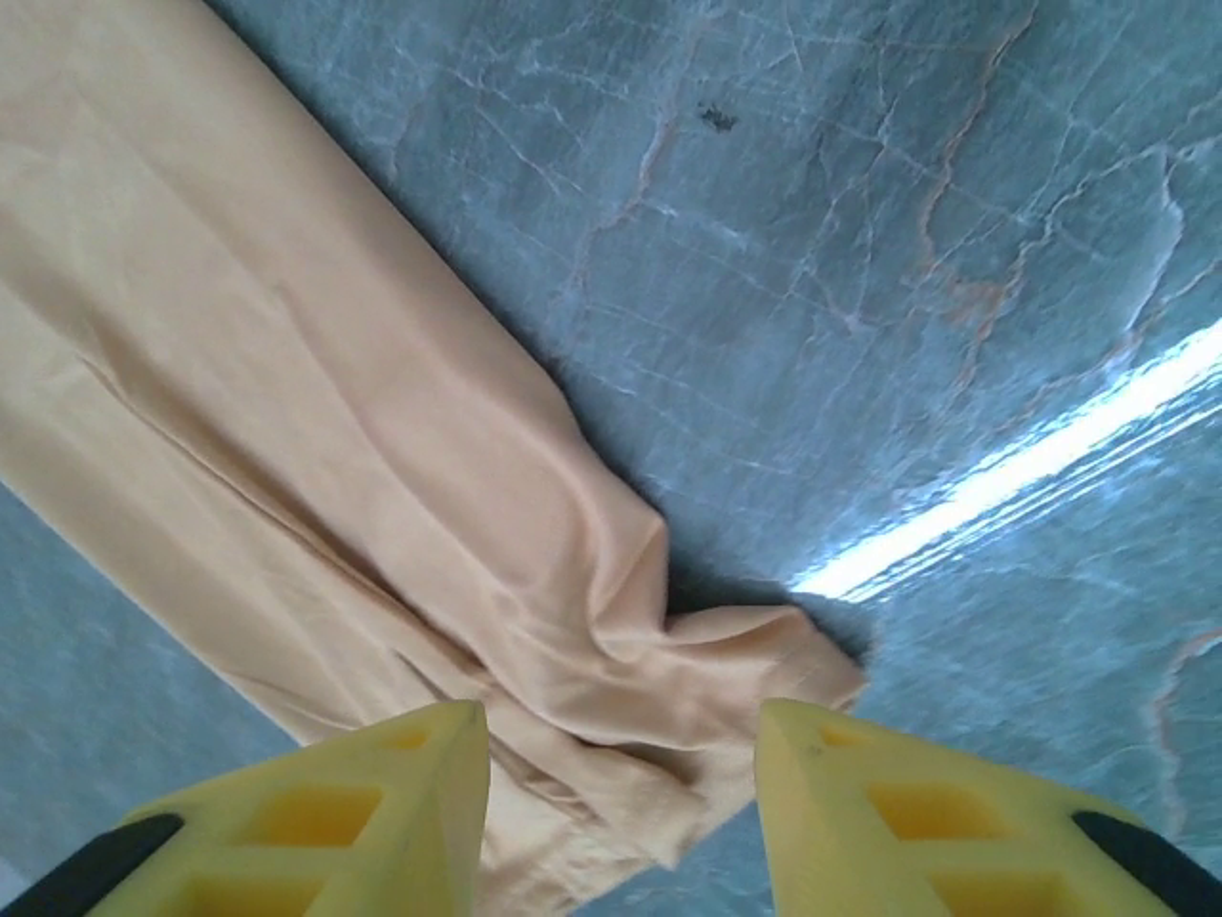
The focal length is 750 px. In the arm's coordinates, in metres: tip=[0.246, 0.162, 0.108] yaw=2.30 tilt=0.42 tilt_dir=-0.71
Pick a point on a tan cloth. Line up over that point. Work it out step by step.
Tan cloth: pixel (264, 409)
Going straight down, the gripper lands at: (789, 423)
Offset right in the picture ≈ -0.159 m
Offset up in the picture ≈ -0.023 m
Picture right, in the arm's axes = (cos(yaw), sin(yaw)) = (cos(2.30), sin(2.30)) = (-0.666, 0.746)
Picture up, in the arm's axes = (-sin(yaw), cos(yaw)) = (-0.746, -0.666)
Move = offset right × picture right + offset up × picture up = -0.159 × (-0.666, 0.746) + (-0.023) × (-0.746, -0.666) = (0.123, -0.103) m
Target = tip + move = (0.246, 0.162) + (0.123, -0.103) = (0.369, 0.059) m
Distance to move = √(0.123² + (-0.103)²) = 0.160 m
Lined up already (within 0.02 m)? 0.160 ≥ 0.02, so no
